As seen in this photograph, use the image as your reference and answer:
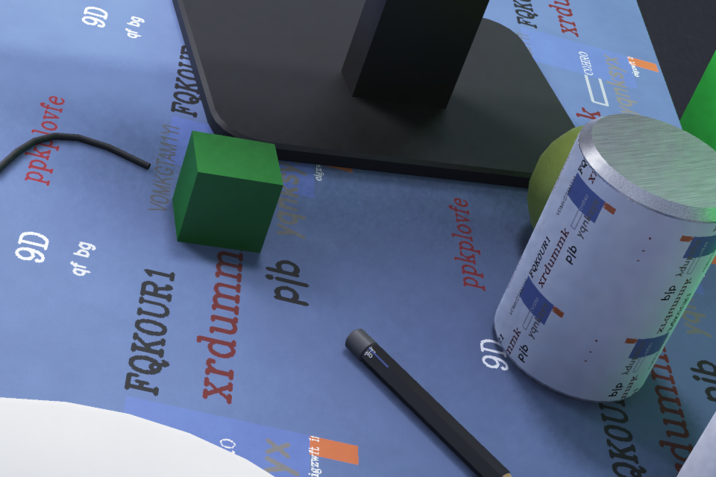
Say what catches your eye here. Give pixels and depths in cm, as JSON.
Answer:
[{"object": "can", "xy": [611, 258], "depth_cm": 61.8}]

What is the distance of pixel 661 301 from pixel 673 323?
0.99 inches

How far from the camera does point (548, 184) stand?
0.72 m

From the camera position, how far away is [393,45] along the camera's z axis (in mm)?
782

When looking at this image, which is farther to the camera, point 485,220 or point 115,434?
point 485,220

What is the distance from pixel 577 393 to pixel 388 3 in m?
0.23

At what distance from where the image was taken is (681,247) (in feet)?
2.00

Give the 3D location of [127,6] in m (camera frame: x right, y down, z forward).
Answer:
(-0.126, -0.127, 0.821)

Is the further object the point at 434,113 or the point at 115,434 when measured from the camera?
the point at 434,113

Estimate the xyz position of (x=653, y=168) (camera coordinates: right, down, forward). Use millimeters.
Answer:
(122, -29, 619)

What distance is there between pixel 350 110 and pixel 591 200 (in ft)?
0.67

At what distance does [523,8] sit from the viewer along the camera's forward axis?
3.207 ft

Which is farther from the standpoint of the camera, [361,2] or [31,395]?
[361,2]

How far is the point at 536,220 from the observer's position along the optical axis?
28.68 inches

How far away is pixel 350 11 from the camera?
876mm

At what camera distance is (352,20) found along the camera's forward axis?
867 mm

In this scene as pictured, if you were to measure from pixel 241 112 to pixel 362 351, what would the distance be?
0.17 meters

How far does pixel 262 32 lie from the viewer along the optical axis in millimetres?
823
